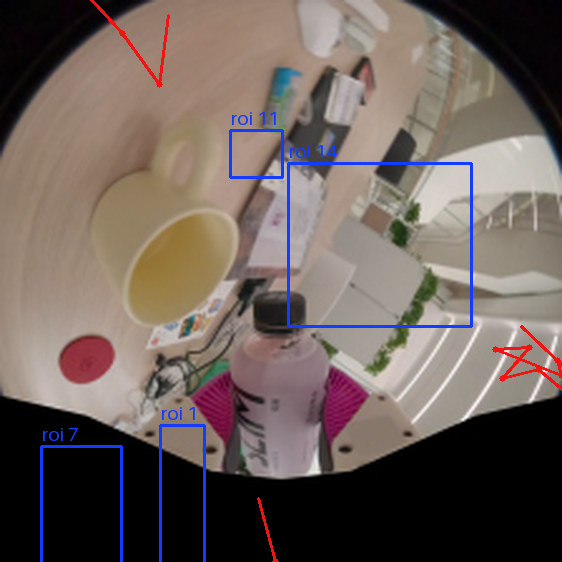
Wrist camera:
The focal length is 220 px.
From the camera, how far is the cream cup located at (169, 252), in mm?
167 millimetres
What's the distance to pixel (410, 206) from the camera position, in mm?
2790 millimetres
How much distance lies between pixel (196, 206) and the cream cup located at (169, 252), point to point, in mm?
77 millimetres
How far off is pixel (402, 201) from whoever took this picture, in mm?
2853 millimetres
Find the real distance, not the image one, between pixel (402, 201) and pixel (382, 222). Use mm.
523 millimetres
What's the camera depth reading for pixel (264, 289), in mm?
462 millimetres
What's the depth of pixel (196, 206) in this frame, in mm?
109 millimetres
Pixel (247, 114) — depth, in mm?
178 millimetres
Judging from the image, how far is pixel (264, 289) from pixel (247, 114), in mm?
344 millimetres
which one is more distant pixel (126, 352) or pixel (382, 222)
Pixel (382, 222)
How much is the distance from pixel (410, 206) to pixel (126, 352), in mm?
3559 millimetres
